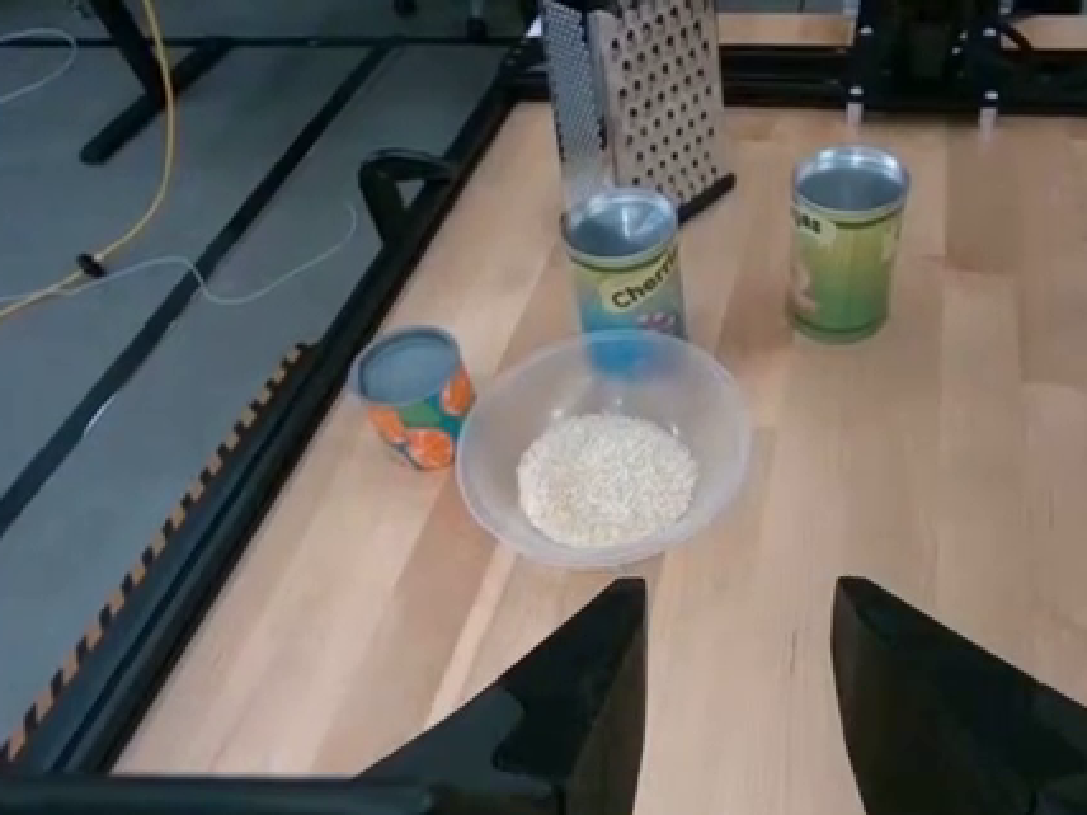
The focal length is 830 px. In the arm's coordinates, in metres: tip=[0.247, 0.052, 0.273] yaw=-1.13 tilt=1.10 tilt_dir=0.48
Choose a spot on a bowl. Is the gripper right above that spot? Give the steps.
Bowl: at (628, 371)
Where the gripper would land: below the picture
Gap right in the picture ≈ -0.047 m
Gap up in the picture ≈ 0.311 m
Picture right, in the arm's axes = (cos(yaw), sin(yaw)) = (cos(-1.13), sin(-1.13)) = (0.427, -0.904)
Picture up, in the arm's axes = (-sin(yaw), cos(yaw)) = (0.904, 0.427)
Move = gap right × picture right + gap up × picture up = -0.047 × (0.427, -0.904) + 0.311 × (0.904, 0.427) = (0.261, 0.175) m
Goal = tip + move = (0.247, 0.052) + (0.261, 0.175) = (0.508, 0.227) m
Distance to move = √(0.261² + 0.175²) = 0.314 m
Lined up (within 0.02 m)? 0.314 ≥ 0.02, so no
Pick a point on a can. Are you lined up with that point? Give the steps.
Can: at (852, 181)
Where the gripper would land: below the picture
Gap right in the picture ≈ 0.090 m
Gap up in the picture ≈ 0.391 m
Picture right, in the arm's axes = (cos(yaw), sin(yaw)) = (cos(-1.13), sin(-1.13)) = (0.427, -0.904)
Picture up, in the arm's axes = (-sin(yaw), cos(yaw)) = (0.904, 0.427)
Move = gap right × picture right + gap up × picture up = 0.090 × (0.427, -0.904) + 0.391 × (0.904, 0.427) = (0.392, 0.086) m
Goal = tip + move = (0.247, 0.052) + (0.392, 0.086) = (0.639, 0.138) m
Distance to move = √(0.392² + 0.086²) = 0.401 m
Lined up (within 0.02 m)? 0.401 ≥ 0.02, so no
